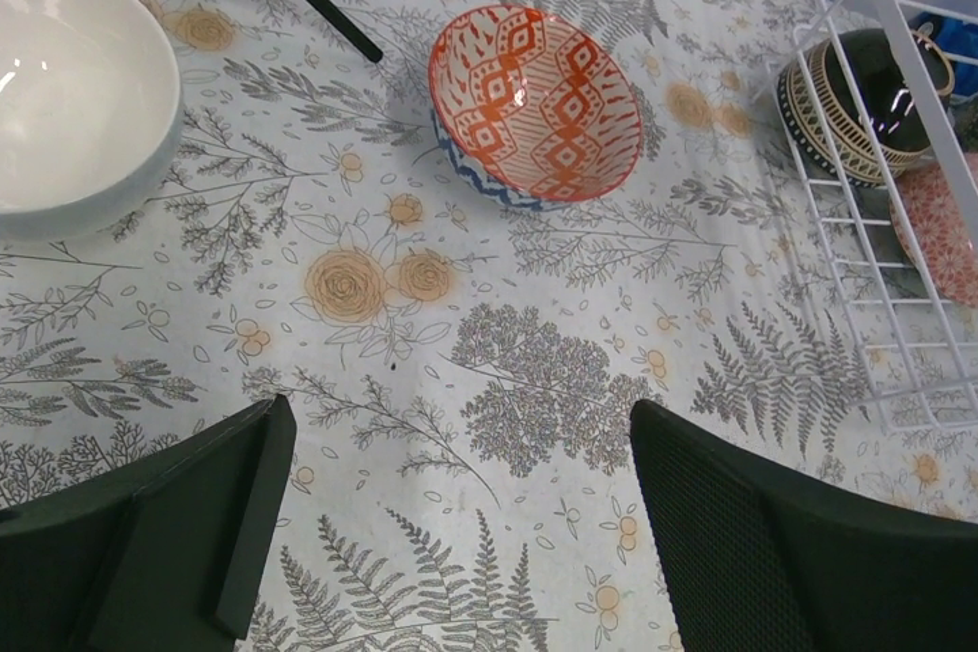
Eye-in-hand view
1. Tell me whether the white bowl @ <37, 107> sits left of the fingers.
yes
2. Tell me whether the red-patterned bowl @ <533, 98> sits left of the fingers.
no
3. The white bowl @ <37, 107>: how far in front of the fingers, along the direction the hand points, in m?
0.151 meters
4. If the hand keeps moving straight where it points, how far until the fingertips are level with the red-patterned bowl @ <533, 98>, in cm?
24.5 centimeters
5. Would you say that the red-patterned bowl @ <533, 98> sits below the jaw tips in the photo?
no
